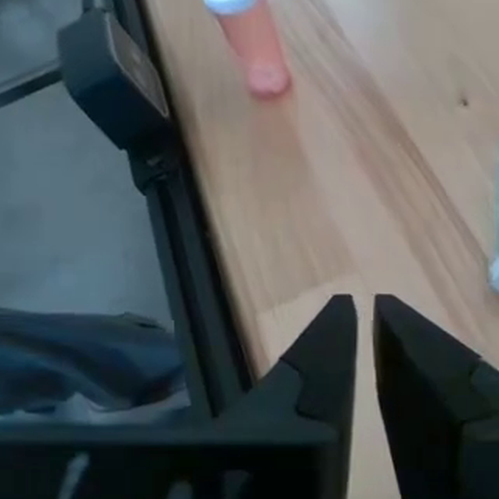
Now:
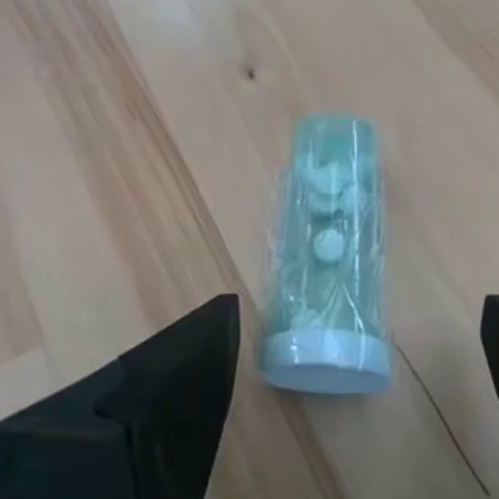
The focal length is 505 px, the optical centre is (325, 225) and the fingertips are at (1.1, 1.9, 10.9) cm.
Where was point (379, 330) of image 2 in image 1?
out of view
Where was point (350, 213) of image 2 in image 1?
out of view
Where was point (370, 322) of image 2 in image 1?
out of view
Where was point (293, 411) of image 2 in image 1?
out of view
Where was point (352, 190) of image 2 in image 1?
out of view
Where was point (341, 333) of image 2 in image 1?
out of view
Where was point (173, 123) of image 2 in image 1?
[417, 140]
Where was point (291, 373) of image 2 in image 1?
out of view
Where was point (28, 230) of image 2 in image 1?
[339, 207]
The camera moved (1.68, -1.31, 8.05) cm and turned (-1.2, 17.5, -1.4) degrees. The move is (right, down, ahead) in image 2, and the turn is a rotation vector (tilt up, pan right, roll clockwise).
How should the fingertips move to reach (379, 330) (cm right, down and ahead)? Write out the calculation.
In image 1: out of view, so can't triangulate
Estimated depth: about 9.9 cm
Right of the camera = (x - centre x) * depth / focal length = (379 - 325) * 9.9 / 505 = 1.1 cm
Down from the camera = (y - centre y) * depth / focal length = (330 - 225) * 9.9 / 505 = 2.1 cm
From the fingertips = (right, down, depth) - fingertips = (1.1, 2.1, 9.9) - (1.1, 1.9, 10.9) = (0.0, 0.2, -1.0) cm
Between the fingers? yes
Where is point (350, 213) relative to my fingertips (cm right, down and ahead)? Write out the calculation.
In image 1: out of view, so can't triangulate
Estimated depth: about 11.2 cm
Right of the camera = (x - centre x) * depth / focal length = (350 - 325) * 11.2 / 505 = 0.6 cm
Down from the camera = (y - centre y) * depth / focal length = (213 - 225) * 11.2 / 505 = -0.3 cm
From the fingertips = (right, down, depth) - fingertips = (0.6, -0.3, 11.2) - (1.1, 1.9, 10.9) = (-0.5, -2.2, 0.3) cm
Between the fingers? no
